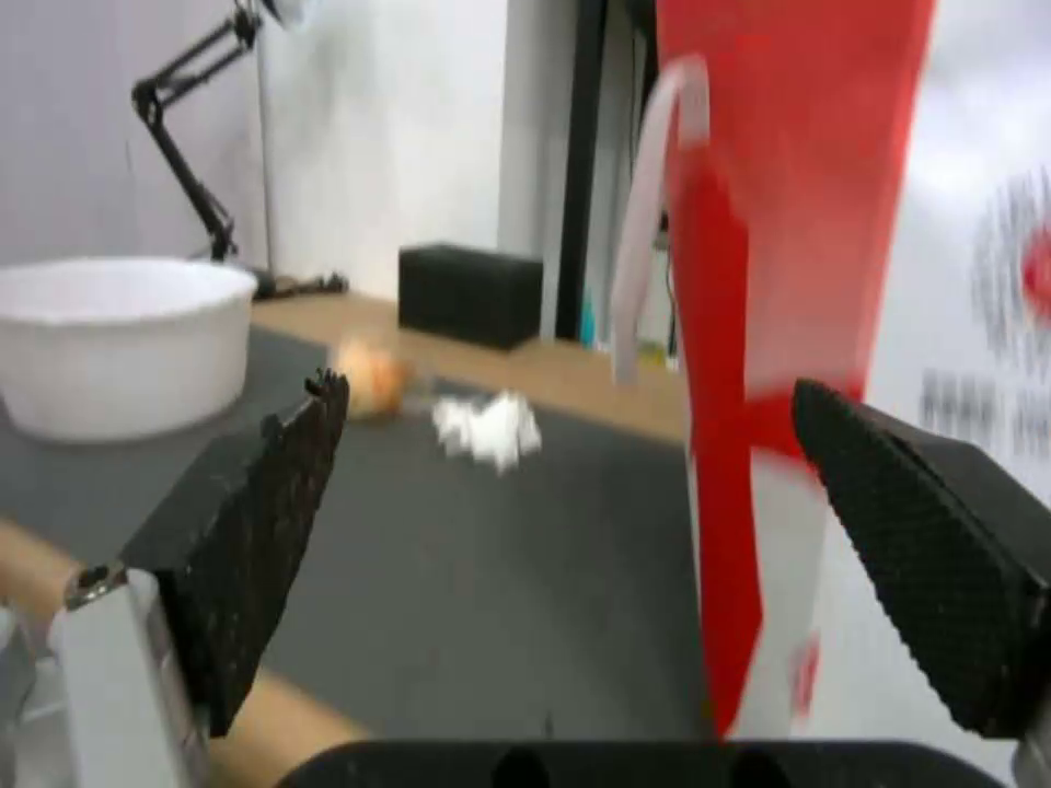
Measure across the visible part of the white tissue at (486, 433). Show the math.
Actual size ≈ 10.4 cm
Endpoints: (438, 438), (538, 428)
Size in pixels = √((538 - 438)² + (438 - 428)²) = 100 px
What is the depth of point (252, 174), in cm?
107.9
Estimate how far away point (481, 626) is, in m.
0.34
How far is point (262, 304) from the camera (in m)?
0.92
